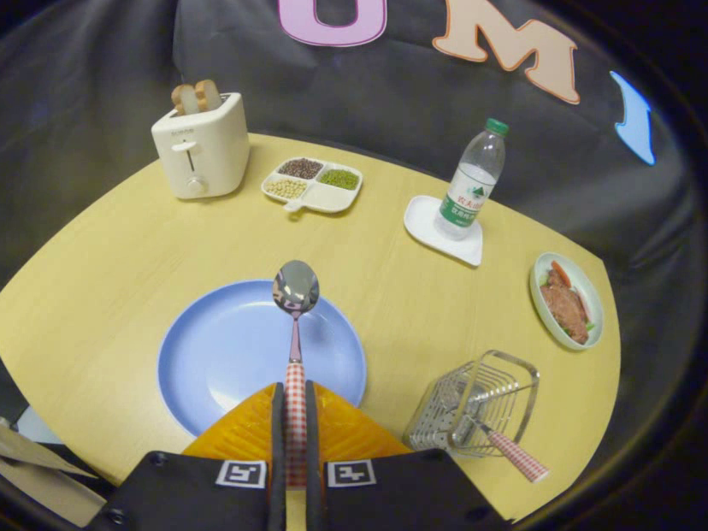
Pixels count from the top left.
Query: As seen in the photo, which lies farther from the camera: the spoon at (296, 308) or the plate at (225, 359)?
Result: the plate
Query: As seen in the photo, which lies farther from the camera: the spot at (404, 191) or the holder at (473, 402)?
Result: the spot at (404, 191)
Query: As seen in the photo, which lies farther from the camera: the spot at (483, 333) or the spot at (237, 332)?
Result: the spot at (483, 333)
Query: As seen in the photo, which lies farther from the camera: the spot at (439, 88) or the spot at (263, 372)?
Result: the spot at (439, 88)
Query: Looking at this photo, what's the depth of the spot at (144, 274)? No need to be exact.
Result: 30 cm
